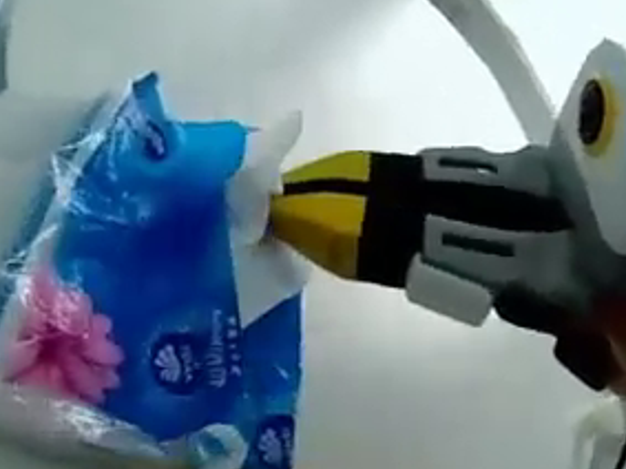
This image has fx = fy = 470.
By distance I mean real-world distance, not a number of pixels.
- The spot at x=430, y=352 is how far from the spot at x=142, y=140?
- 0.200 m.
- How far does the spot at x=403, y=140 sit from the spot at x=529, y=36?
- 2.073 m.
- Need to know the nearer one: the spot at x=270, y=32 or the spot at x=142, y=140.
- The spot at x=142, y=140.
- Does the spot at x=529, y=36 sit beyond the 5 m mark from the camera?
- Nope.
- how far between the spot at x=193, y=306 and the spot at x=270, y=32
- 0.209 m.
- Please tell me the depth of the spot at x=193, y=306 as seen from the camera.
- 0.130 m.
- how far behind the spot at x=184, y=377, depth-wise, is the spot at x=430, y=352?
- 0.143 m.
